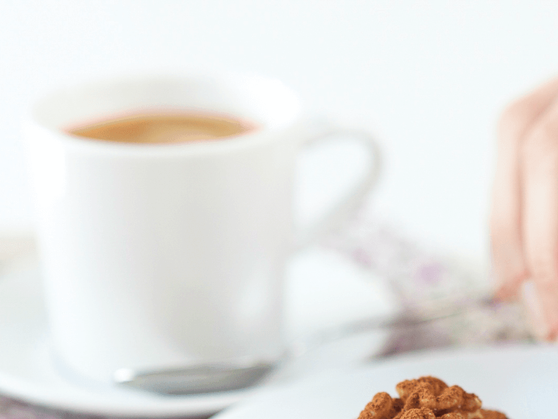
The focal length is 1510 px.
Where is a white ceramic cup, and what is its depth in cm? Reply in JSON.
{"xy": [173, 223], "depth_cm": 39.9}
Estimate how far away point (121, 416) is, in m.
0.407
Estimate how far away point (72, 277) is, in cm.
41.0
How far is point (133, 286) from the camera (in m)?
0.407
